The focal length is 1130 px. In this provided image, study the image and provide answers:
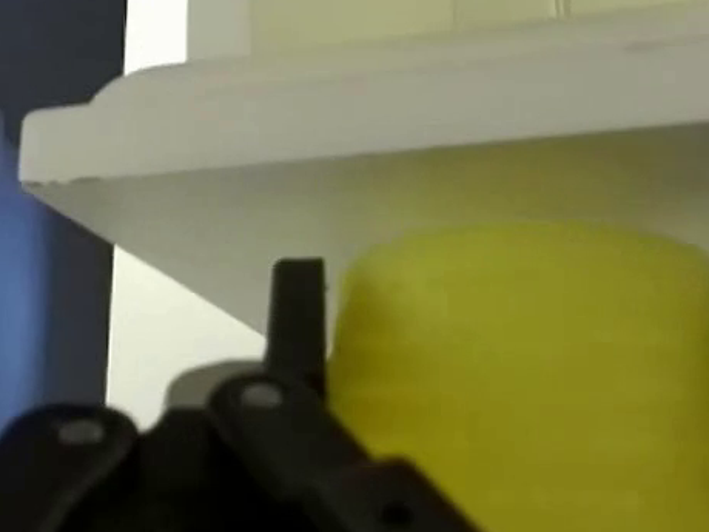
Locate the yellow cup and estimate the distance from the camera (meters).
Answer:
(549, 398), 0.145 meters

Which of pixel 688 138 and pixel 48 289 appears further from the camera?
pixel 48 289

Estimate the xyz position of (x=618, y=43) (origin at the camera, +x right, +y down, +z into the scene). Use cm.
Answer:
(3.2, -2.7, 13.7)

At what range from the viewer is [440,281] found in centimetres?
15.4

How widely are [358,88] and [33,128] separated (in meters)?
0.046

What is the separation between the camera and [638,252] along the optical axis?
15.6 cm

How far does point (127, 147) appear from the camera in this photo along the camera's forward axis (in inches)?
5.86

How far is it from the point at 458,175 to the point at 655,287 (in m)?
0.031

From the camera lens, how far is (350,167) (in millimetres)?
147

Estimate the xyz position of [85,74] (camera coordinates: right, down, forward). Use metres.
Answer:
(-0.824, -0.586, 3.413)

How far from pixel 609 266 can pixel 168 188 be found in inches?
2.39

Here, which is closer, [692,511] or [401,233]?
[692,511]

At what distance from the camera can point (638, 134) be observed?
138 mm

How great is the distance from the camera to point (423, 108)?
141 millimetres

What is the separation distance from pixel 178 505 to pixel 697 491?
0.067 m

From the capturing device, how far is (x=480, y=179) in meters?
0.152

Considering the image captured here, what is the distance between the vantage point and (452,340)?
0.492 feet

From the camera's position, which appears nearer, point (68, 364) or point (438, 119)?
point (438, 119)
